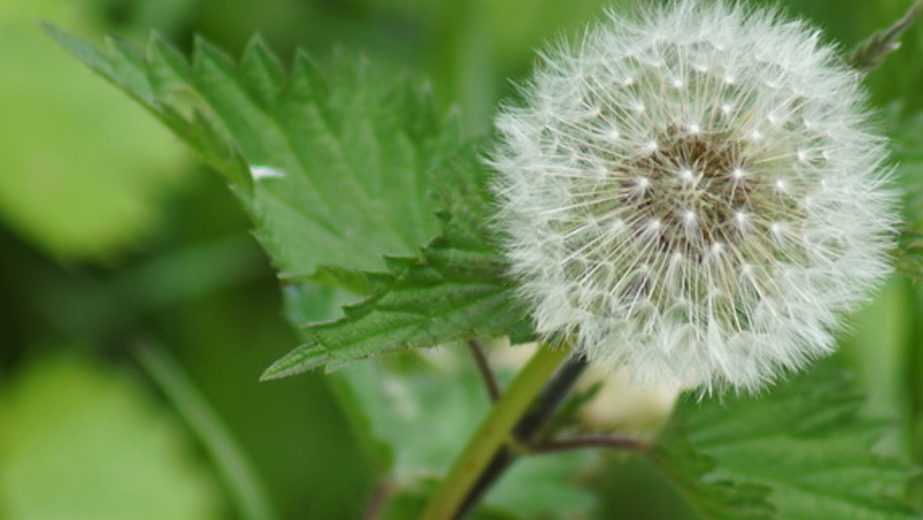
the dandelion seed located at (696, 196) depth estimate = 23 cm
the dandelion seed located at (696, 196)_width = 4 cm
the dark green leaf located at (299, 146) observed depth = 25 cm
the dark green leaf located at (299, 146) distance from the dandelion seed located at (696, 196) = 5 cm
